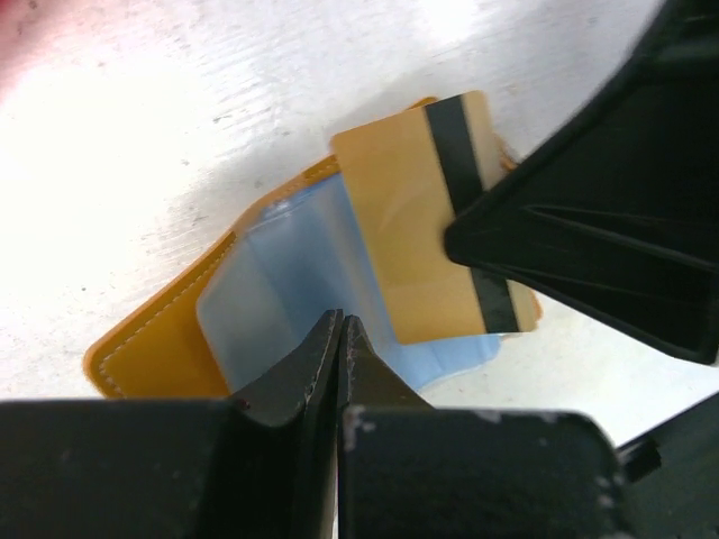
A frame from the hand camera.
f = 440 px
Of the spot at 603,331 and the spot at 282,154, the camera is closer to the spot at 282,154.
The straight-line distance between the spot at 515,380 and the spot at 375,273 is 9.2 centimeters.
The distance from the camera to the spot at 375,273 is 16.6 centimeters.
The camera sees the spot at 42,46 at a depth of 13.2 centimeters.
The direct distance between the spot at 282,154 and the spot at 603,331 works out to 17.1 centimeters.
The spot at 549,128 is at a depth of 18.0 centimeters.
